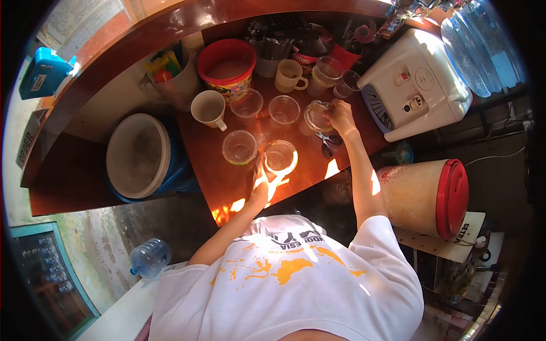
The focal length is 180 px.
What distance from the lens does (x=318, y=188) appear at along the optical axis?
1124 mm

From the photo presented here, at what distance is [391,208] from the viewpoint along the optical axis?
468 millimetres

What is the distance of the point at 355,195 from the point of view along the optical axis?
38.2 centimetres

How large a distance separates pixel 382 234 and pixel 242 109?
0.518m

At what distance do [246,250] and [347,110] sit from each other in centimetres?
38.5

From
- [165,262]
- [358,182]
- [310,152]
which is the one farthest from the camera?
[165,262]

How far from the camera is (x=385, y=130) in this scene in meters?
0.592

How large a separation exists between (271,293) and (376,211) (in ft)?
0.924

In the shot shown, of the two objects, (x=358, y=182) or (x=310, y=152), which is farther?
(x=310, y=152)

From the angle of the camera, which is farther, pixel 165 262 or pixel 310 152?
pixel 165 262

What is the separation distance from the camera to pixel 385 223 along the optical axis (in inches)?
11.07

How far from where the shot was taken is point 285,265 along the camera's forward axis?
239 millimetres

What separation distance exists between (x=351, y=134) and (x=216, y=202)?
1.422 ft

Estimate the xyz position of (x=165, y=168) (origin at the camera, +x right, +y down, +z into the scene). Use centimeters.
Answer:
(-34.9, 0.7, 50.0)

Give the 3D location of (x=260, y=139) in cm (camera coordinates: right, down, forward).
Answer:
(-3.4, -8.6, 55.8)

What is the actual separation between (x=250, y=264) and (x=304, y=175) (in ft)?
1.270

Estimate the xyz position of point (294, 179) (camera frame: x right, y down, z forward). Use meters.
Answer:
(0.075, 0.045, 0.568)

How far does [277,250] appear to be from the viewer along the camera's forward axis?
0.290 meters

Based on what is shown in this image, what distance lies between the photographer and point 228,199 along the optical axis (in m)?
0.534

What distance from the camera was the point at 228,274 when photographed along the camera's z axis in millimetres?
206

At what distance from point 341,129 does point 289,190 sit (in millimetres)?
266

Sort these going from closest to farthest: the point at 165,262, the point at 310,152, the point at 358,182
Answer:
the point at 358,182, the point at 310,152, the point at 165,262
